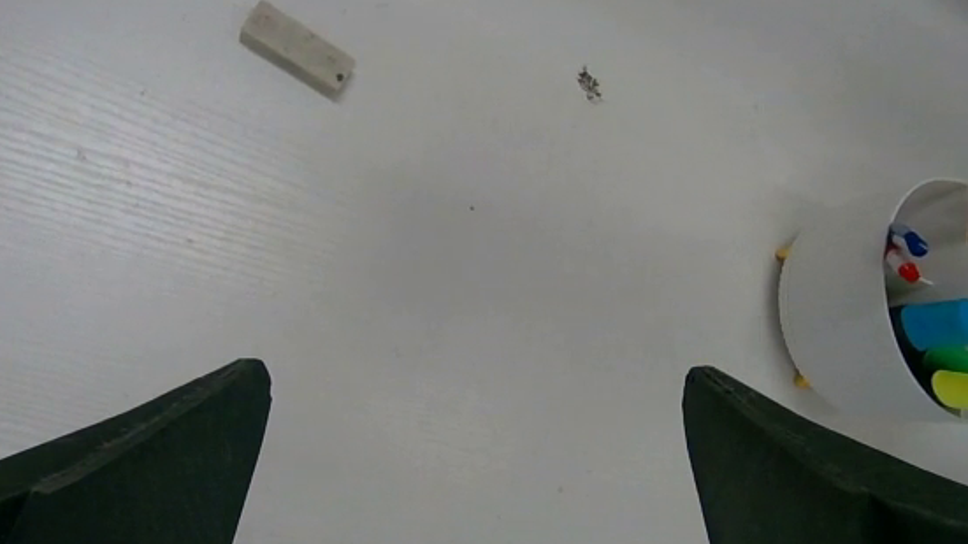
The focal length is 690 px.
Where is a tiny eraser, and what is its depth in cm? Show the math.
Pixel: (271, 34)
Endpoints: (284, 69), (310, 30)
Apparent size = √((310 - 284)² + (69 - 30)²) = 47 px
Actual size ≈ 2.4 cm
Distance = focal length · actual size / apparent size = 690 · 2.4 / 47 = 35.2 cm
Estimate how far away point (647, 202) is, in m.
0.43
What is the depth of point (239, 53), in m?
0.34
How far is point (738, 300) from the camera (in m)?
0.45
